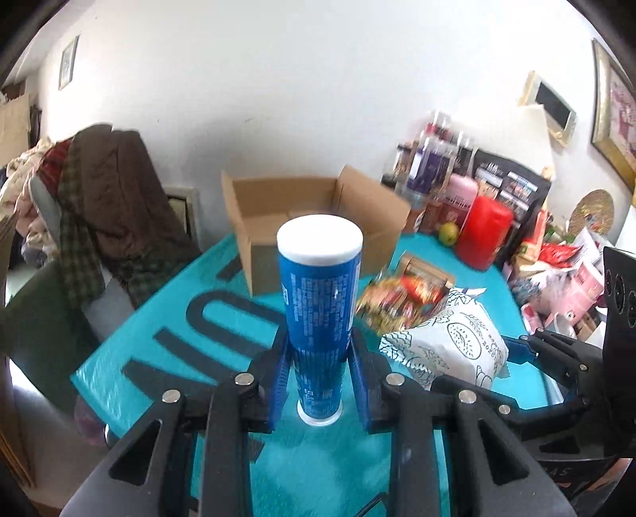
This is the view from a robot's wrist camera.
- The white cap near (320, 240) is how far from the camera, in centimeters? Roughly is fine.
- Approx. 7 centimeters
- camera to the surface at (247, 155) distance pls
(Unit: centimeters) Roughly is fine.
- Approx. 72 centimeters
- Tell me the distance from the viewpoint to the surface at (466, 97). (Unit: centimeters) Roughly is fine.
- Approx. 45 centimeters
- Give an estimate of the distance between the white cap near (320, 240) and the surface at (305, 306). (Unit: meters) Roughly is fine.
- Approx. 0.02 meters
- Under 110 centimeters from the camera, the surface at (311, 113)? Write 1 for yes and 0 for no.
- 1
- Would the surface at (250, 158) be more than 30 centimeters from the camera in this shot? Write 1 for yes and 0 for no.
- 1
